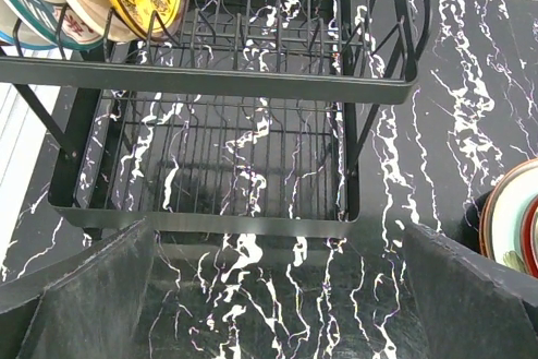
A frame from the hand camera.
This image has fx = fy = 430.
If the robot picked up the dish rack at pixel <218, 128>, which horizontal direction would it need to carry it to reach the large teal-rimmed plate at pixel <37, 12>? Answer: Left
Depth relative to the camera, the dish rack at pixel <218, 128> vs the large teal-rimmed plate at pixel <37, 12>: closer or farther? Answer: Farther
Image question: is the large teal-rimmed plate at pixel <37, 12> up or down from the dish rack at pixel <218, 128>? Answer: Up
